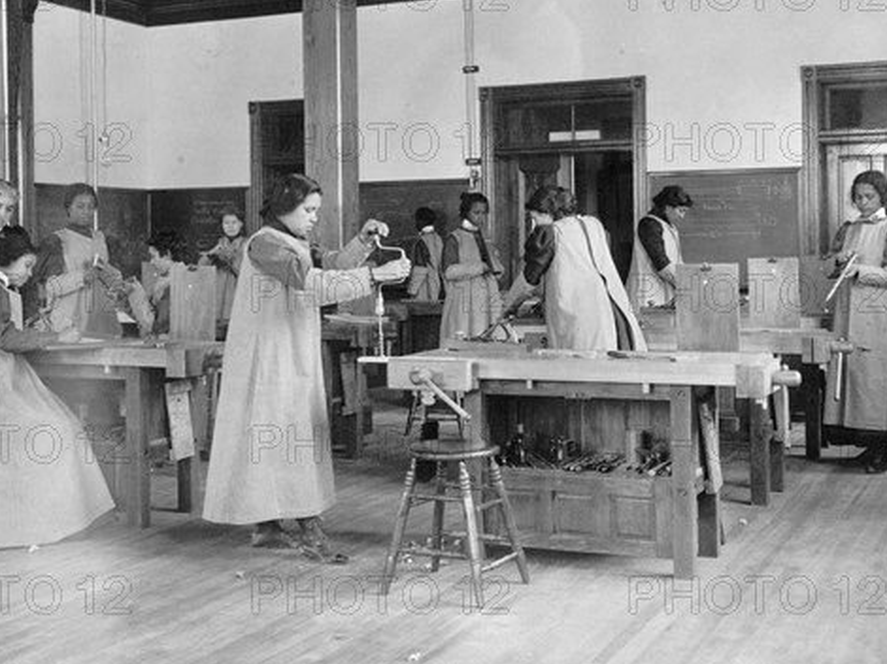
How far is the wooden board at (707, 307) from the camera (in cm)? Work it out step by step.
Opposite edges: (707, 263), (707, 351)
Physical size ≈ 38.3 cm
Apparent size = 351 - 263 = 88 px
Focal length ≈ 1290 px
Depth = focal length × physical size / apparent size = 1290 × 38.3 / 88 = 561.4 cm
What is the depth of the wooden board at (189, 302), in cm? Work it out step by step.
Opposite edges: (195, 265), (193, 342)
Physical size ≈ 38.7 cm
Apparent size = √((195 - 193)² + (342 - 265)²) = 77 px
Depth = focal length × physical size / apparent size = 1290 × 38.7 / 77 = 648.4 cm
